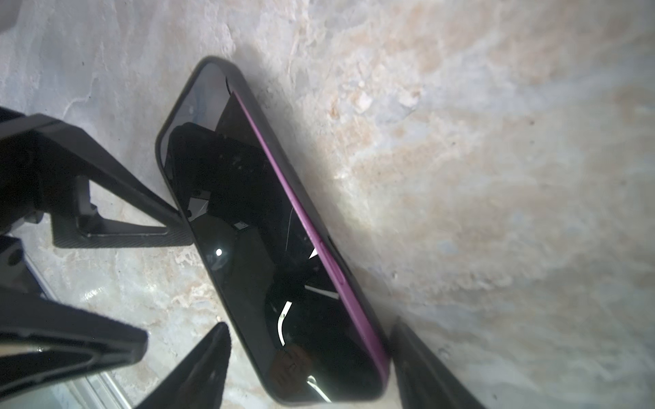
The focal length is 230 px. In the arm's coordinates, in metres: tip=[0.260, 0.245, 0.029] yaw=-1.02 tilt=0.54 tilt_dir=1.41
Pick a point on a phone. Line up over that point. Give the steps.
Phone: at (308, 328)
Where the gripper would land: (308, 334)
Gap right in the image ≈ -0.001 m
Gap up in the image ≈ 0.003 m
Image right, in the arm's axes = (cos(yaw), sin(yaw)) = (cos(-1.02), sin(-1.02)) = (0.523, -0.852)
Image up, in the arm's axes = (-sin(yaw), cos(yaw)) = (0.852, 0.523)
Move = gap right × image right + gap up × image up = -0.001 × (0.523, -0.852) + 0.003 × (0.852, 0.523) = (0.002, 0.002) m
New position = tip + move = (0.260, 0.245) + (0.002, 0.002) = (0.262, 0.247) m
Length of the move = √(0.002² + 0.002²) = 0.003 m
Lined up to begin with (within 0.02 m)? 0.003 < 0.02, so yes
